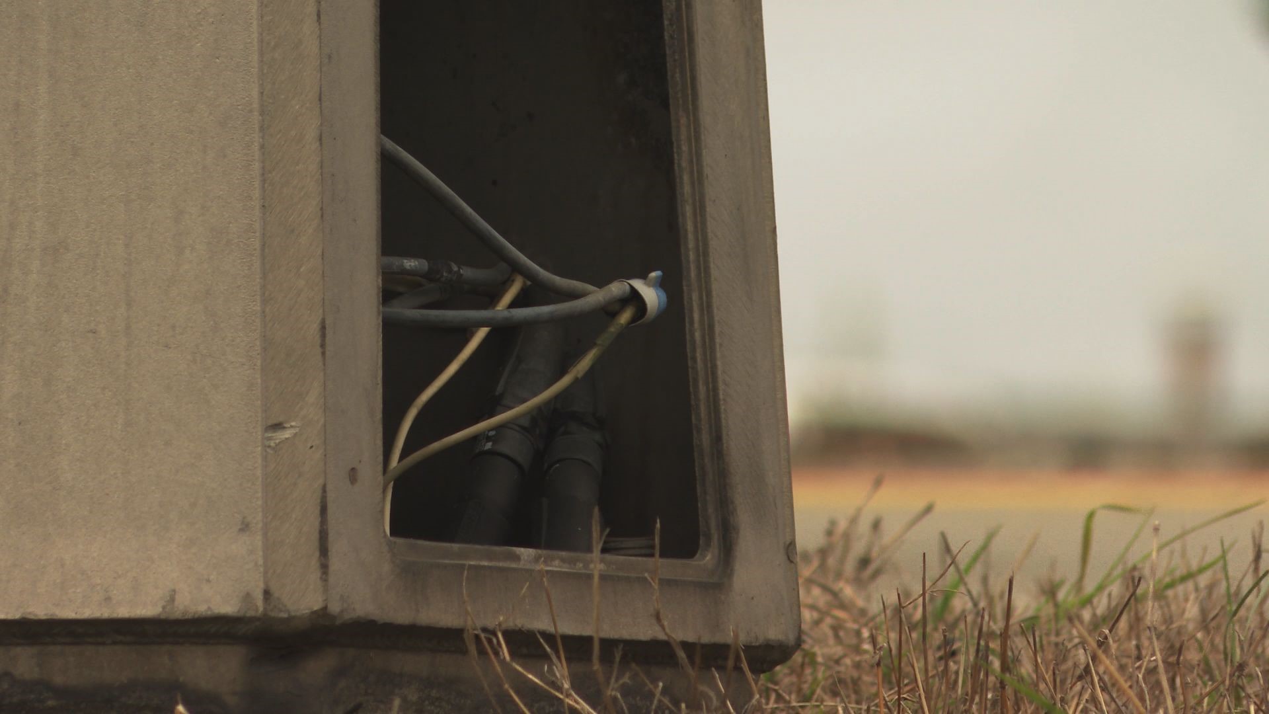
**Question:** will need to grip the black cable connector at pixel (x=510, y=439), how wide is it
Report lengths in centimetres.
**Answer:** 2.9 cm

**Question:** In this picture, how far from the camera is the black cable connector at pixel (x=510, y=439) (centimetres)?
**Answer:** 106.3 cm

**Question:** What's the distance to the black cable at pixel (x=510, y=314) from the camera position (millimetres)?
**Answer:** 981 mm

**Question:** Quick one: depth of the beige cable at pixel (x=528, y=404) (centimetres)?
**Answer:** 99.0 cm

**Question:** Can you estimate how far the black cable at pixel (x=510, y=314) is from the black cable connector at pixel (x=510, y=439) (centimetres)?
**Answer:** 10.0 cm

